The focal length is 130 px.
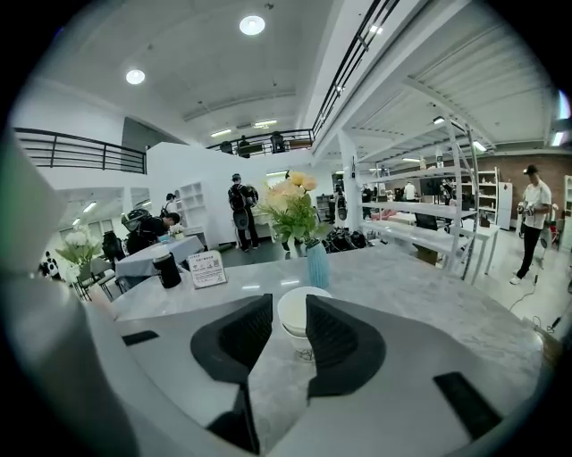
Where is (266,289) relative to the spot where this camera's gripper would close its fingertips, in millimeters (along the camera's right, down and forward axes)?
(-59, 120, 260)

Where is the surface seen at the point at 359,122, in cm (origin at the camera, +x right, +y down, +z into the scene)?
(162.1, -247.6, 241.6)

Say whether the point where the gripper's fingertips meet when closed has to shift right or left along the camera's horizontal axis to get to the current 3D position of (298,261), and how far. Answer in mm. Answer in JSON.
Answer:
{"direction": "right", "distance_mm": 44}

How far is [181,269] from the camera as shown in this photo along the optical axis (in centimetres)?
50.0

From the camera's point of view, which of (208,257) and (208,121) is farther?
(208,121)

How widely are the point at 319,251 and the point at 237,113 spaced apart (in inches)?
243.21

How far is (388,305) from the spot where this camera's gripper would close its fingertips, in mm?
272

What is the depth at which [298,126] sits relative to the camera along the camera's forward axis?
4688mm

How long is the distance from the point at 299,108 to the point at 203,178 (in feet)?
14.394

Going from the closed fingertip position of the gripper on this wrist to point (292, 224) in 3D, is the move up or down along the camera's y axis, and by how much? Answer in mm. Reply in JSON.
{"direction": "up", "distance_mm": 65}

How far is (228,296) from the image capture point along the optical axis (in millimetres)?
344

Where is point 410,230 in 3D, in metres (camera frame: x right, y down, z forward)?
(1.921, 0.017, 1.712)

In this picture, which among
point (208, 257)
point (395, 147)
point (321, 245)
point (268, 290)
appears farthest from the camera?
point (395, 147)

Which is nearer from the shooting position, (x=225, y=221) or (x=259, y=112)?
(x=225, y=221)

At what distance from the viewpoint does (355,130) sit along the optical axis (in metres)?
2.507

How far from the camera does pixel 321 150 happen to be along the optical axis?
3.829 metres

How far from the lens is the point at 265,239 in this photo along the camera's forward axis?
3.432 m

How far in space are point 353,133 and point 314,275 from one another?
11.301 ft

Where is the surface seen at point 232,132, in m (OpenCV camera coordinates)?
(-2.214, -3.801, 4.362)

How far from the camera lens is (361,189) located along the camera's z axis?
8.405ft

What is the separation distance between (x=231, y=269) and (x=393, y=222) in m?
2.963

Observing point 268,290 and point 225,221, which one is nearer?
point 268,290

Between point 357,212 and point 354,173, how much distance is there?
2.688 ft

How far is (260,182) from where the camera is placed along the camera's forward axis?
11.135ft

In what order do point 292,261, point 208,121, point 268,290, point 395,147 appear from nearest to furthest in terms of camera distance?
1. point 268,290
2. point 292,261
3. point 395,147
4. point 208,121

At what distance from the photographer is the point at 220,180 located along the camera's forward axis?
3.169m

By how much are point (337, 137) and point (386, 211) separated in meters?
2.215
